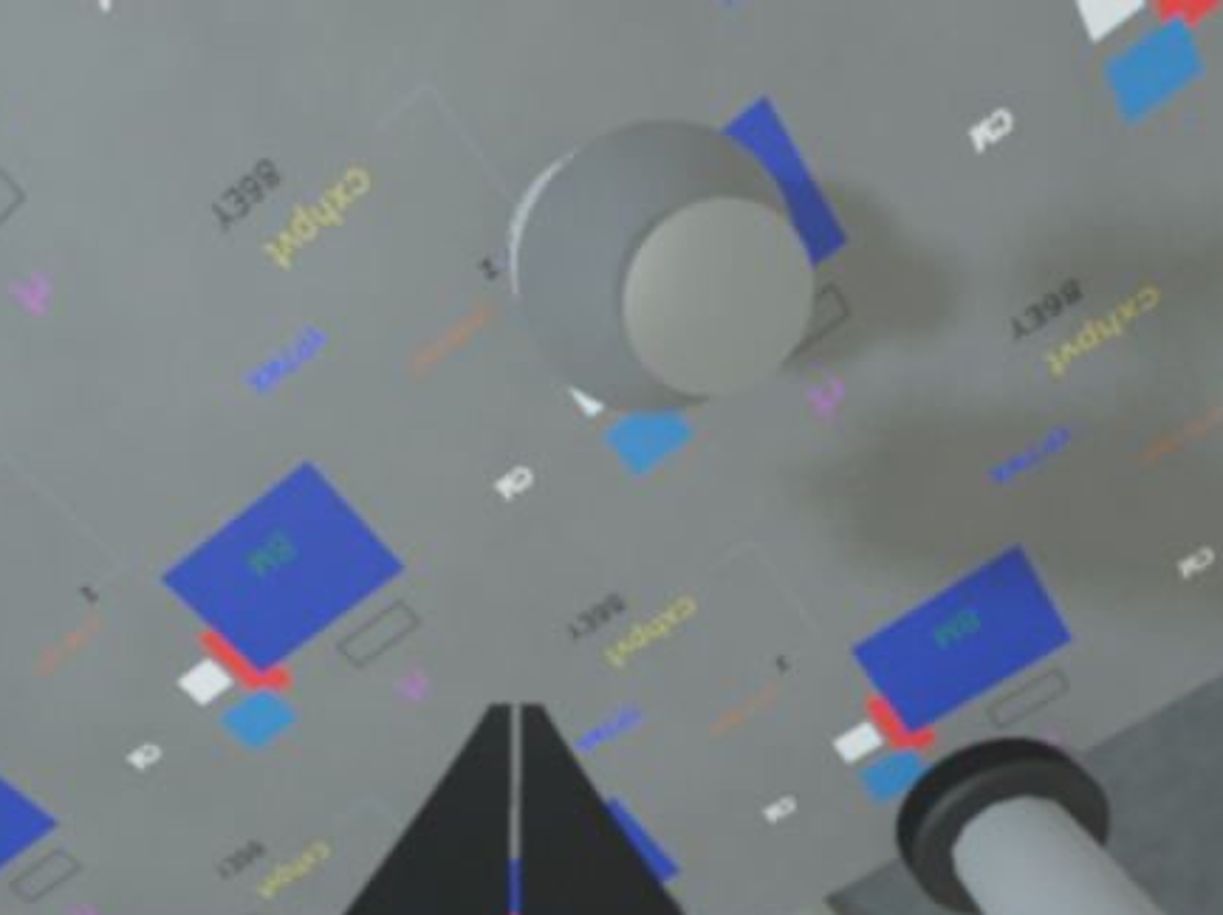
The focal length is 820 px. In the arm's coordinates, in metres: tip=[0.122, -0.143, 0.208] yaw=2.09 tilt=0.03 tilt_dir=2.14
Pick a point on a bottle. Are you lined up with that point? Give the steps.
Bottle: pixel (679, 280)
Spot straight below the gripper: (500, 404)
Gap right in the picture: about 0.026 m
Gap up in the picture: about 0.058 m
Picture right, in the arm's axes = (cos(yaw), sin(yaw)) = (cos(2.09), sin(2.09)) = (-0.496, 0.868)
Picture up, in the arm's axes = (-sin(yaw), cos(yaw)) = (-0.868, -0.496)
Move = gap right * picture right + gap up * picture up = 0.026 * (-0.496, 0.868) + 0.058 * (-0.868, -0.496) = (-0.063, -0.006) m
New position = tip + move = (0.122, -0.143) + (-0.063, -0.006) = (0.059, -0.149) m
Distance to move = sqrt((-0.063)^2 + (-0.006)^2) = 0.063 m
Lined up (within 0.02 m)? 0.063 >= 0.02, so no
